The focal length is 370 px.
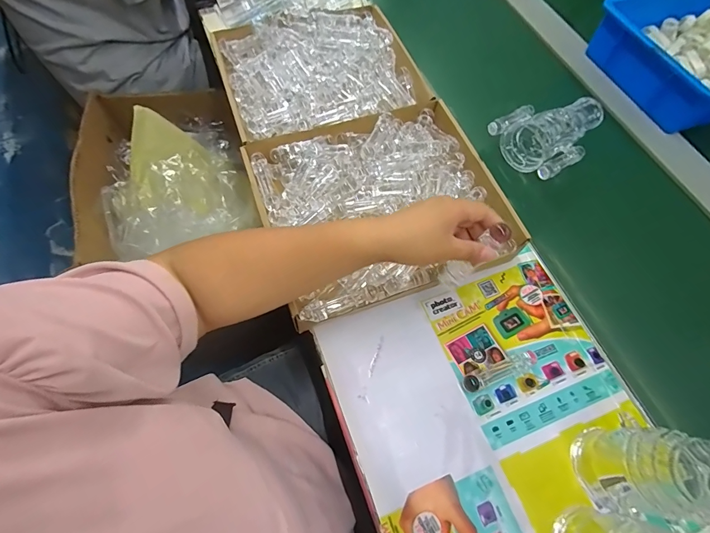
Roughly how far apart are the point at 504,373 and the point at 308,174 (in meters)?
0.35

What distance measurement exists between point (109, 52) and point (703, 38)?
1.20 meters

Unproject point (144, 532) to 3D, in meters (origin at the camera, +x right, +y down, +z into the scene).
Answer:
(-0.121, 0.153, 0.215)

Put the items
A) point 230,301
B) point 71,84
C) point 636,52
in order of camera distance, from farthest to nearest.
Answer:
point 71,84
point 636,52
point 230,301

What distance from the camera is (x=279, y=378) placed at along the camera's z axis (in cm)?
53.9

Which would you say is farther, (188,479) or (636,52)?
(636,52)

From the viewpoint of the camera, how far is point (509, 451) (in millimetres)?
415

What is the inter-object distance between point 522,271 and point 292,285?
1.068 feet

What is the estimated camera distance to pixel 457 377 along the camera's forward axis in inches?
17.52

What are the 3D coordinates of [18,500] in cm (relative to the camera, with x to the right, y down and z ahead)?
(-16.3, 11.3, 18.1)

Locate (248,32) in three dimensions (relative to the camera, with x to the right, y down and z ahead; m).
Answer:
(-0.182, -0.400, 0.639)

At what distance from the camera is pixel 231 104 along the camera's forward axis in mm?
582

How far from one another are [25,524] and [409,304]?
1.268 ft

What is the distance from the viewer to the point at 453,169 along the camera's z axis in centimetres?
54.1

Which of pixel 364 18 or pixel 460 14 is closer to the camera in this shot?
pixel 364 18

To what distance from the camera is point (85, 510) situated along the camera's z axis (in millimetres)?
199

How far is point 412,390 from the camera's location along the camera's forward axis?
438 millimetres

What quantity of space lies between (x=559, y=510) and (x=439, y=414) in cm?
14.9

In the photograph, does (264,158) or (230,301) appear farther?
(264,158)

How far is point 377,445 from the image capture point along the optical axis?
0.42m

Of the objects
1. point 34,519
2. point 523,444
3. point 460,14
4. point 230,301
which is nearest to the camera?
point 34,519

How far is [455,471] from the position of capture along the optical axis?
0.40m

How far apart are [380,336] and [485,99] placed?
0.76 m
